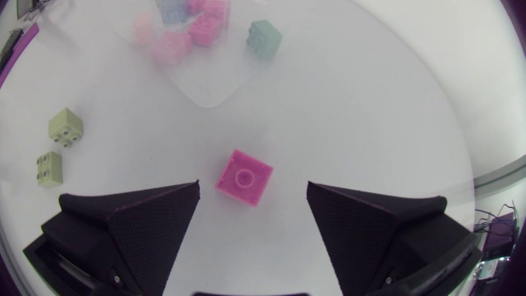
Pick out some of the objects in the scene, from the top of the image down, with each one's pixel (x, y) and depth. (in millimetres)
1. pink toy brick: [219, 10]; 174 mm
2. blue toy brick: [172, 11]; 179 mm
3. pink toy brick: [143, 29]; 153 mm
4. magenta toy brick: [204, 30]; 168 mm
5. teal toy brick: [264, 39]; 168 mm
6. pink toy brick: [171, 48]; 155 mm
7. clear plastic bag: [207, 75]; 174 mm
8. magenta toy brick: [244, 178]; 127 mm

